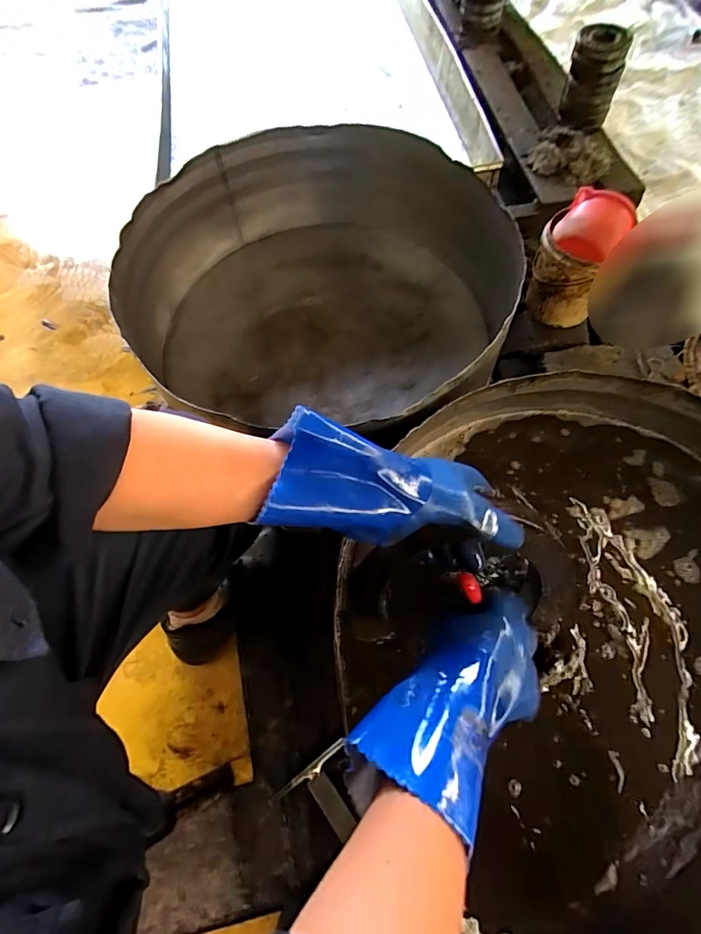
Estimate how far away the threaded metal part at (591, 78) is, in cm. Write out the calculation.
Edges: (608, 24), (578, 130)
Real span ≈ 27.0 cm
Span in pixels = sqrt((608 - 578)^2 + (130 - 24)^2) = 110 px
Focal length ≈ 450 px
Distance = focal length * real span / span in pixels = 450 * 27.0 / 110 = 110.5 cm
